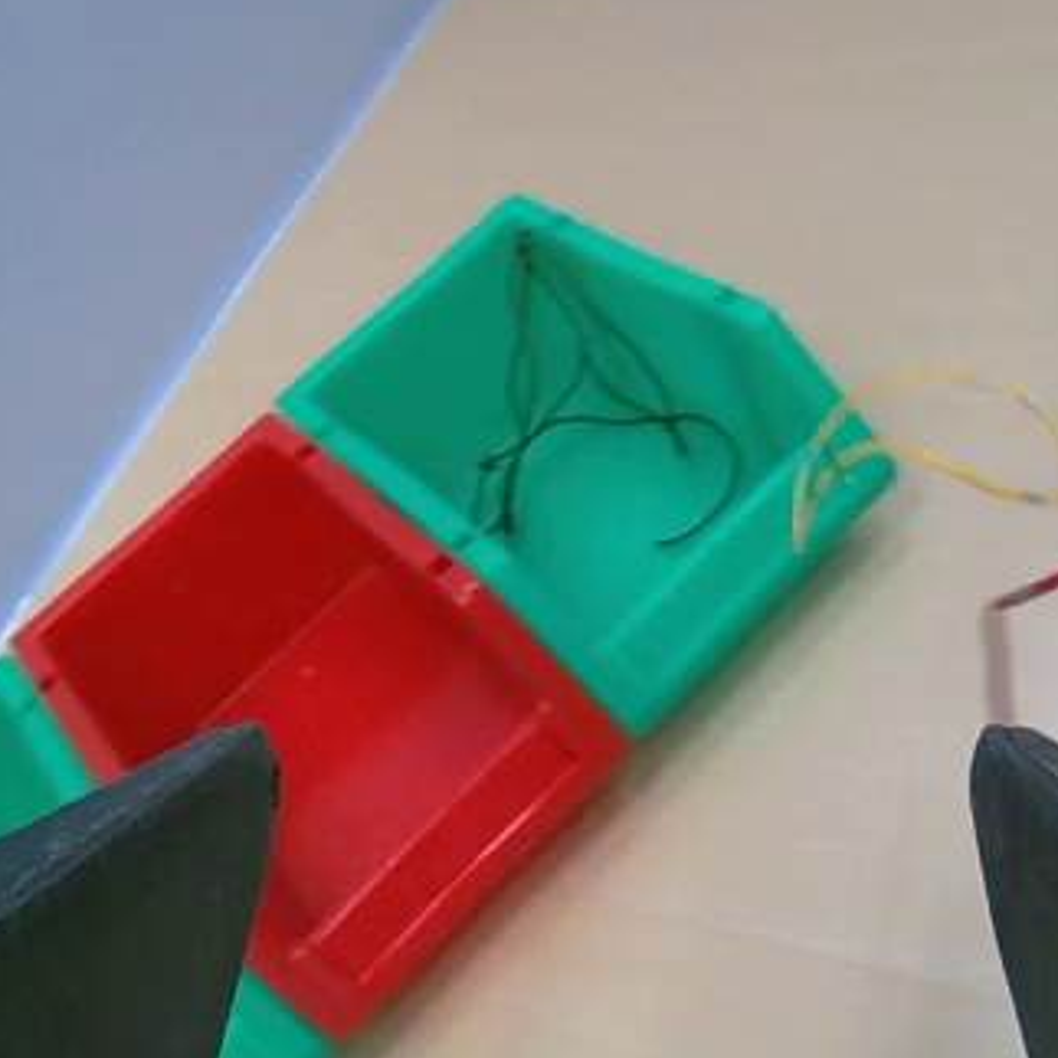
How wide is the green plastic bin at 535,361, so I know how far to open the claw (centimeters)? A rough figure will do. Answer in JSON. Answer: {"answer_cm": 12}
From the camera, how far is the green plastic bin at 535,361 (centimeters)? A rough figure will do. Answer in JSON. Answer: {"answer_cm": 49}
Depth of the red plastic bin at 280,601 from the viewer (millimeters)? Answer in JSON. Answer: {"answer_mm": 480}
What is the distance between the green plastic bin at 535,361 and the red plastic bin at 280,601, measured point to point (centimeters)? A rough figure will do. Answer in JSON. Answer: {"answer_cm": 13}
